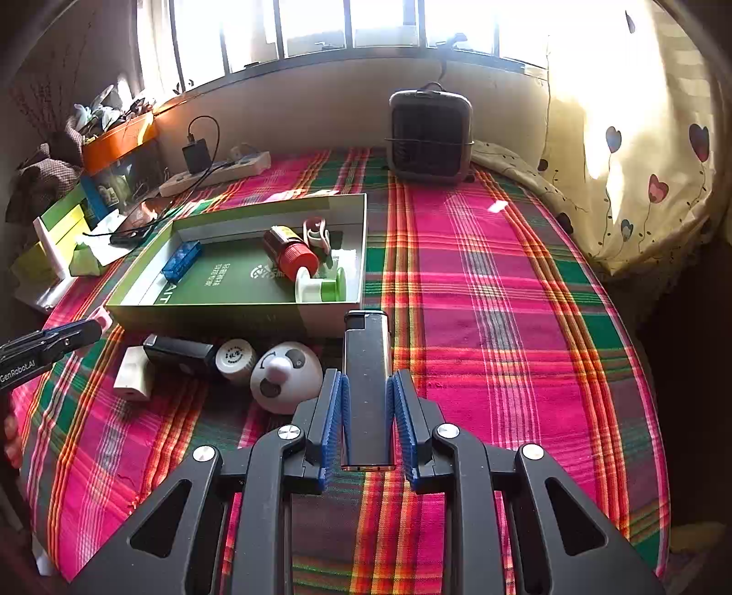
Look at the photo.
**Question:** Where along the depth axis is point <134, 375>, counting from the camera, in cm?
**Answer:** 15.0 centimetres or so.

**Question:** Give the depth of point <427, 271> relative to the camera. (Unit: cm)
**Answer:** 23.2 centimetres, roughly.

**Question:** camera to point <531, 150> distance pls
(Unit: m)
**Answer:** 0.413 metres, roughly.

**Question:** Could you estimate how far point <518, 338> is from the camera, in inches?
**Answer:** 7.0 inches from the camera.

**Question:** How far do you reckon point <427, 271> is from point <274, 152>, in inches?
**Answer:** Around 19.4 inches.

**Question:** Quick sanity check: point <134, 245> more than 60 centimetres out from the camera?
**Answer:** No.

